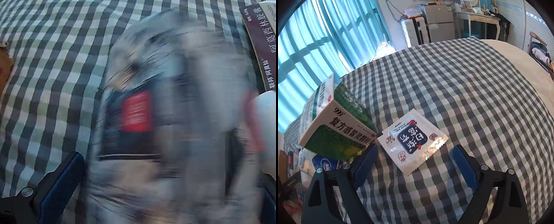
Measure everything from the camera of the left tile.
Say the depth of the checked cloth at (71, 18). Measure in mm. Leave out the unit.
164
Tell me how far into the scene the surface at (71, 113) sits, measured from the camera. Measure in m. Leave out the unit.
0.126
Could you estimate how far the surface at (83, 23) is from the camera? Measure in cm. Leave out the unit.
16.0
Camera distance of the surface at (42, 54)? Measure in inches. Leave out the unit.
5.9
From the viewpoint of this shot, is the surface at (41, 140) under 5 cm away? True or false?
False.
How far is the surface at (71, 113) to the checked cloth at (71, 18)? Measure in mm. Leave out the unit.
108
